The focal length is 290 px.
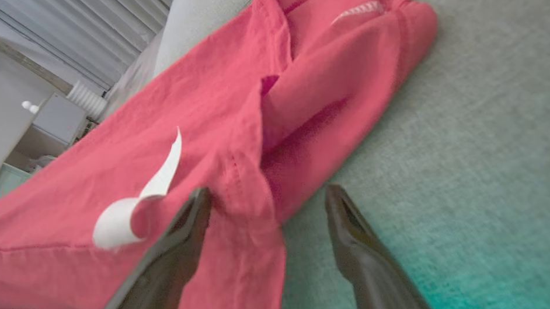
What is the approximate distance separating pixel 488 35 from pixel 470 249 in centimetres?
8.0

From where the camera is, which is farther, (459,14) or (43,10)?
(43,10)

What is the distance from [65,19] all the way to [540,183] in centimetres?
413.9

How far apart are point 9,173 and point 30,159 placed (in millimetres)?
554

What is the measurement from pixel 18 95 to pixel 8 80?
18.1cm

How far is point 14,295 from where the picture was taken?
167 millimetres

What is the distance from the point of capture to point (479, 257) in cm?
7.9

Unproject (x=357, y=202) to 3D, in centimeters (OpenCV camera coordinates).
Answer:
(3.1, 1.8, 10.8)

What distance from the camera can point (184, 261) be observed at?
78 millimetres

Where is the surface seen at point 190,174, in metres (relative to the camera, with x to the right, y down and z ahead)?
(-0.039, 0.009, 0.131)

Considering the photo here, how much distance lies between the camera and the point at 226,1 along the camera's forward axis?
0.526 meters

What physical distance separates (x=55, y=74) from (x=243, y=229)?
3.758 meters

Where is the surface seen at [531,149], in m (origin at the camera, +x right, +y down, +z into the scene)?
(0.075, -0.001, 0.084)

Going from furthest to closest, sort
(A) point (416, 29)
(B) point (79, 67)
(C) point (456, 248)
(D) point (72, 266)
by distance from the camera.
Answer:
(B) point (79, 67) > (D) point (72, 266) > (A) point (416, 29) > (C) point (456, 248)

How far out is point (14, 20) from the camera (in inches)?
118.05

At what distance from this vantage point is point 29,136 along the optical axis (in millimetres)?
2267

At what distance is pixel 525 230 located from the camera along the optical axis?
0.076 meters

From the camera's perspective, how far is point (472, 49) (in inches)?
4.35

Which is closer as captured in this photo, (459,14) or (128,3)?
(459,14)

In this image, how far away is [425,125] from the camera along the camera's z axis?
0.351 feet

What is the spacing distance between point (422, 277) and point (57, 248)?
0.551 ft

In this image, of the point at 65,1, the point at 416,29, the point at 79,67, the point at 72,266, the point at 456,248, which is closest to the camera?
the point at 456,248

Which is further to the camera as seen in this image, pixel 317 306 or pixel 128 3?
pixel 128 3
